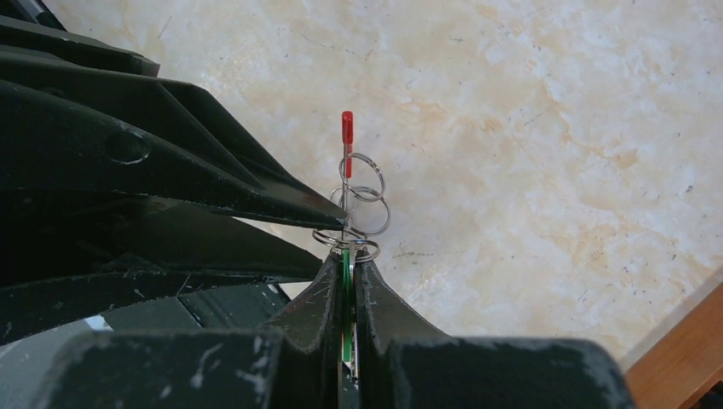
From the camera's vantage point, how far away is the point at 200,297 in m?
0.285

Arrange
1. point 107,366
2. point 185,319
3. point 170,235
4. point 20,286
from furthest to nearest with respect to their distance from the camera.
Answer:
point 185,319
point 170,235
point 20,286
point 107,366

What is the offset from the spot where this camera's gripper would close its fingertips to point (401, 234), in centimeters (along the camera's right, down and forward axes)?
(3.5, 0.1, 14.1)

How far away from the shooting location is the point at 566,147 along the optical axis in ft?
0.954

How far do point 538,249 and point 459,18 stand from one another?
192 millimetres

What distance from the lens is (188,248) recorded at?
0.396 feet

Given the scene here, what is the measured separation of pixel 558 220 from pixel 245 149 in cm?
25.3

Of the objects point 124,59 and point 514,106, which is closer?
point 124,59

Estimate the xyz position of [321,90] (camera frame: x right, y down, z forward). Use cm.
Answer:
(-3.2, -9.0, 28.5)

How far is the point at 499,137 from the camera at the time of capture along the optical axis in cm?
28.9

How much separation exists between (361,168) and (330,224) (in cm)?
15.5

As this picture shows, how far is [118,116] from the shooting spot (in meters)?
0.108

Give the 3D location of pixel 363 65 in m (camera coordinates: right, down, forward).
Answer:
(0.001, -0.110, 0.286)

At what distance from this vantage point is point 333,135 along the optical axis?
286mm

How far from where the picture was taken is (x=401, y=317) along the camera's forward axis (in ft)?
0.270

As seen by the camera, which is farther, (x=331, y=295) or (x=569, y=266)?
(x=569, y=266)

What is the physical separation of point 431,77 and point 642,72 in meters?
0.169

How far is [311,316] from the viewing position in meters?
0.083

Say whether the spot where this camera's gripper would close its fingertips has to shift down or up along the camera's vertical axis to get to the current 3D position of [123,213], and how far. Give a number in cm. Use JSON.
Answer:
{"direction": "up", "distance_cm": 1.8}

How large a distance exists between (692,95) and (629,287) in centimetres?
16.2

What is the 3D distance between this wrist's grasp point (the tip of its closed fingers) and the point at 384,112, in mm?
169

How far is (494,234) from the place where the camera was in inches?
11.47

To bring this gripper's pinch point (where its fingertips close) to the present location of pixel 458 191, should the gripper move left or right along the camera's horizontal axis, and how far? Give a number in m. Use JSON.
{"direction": "right", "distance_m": 0.080}

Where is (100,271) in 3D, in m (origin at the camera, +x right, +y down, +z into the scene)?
(-0.069, 0.017, 0.096)

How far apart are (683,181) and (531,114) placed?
0.136m

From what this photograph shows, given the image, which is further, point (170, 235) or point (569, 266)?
point (569, 266)

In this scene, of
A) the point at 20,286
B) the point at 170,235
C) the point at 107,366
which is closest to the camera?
the point at 107,366
